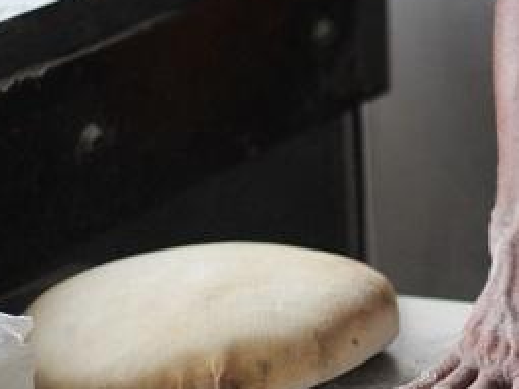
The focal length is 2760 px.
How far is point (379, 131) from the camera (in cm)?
350.8
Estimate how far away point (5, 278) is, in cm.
254.3
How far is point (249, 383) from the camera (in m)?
2.175
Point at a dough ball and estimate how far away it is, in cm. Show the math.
Position in the image: (208, 328)
Opposite edges: (37, 353), (395, 304)
Span in pixels = √((395 - 37)² + (353 - 304)²) = 361 px
Real span ≈ 29.3 cm
Distance = focal length · real span / span in pixels = 2760 · 29.3 / 361 = 224.0 cm
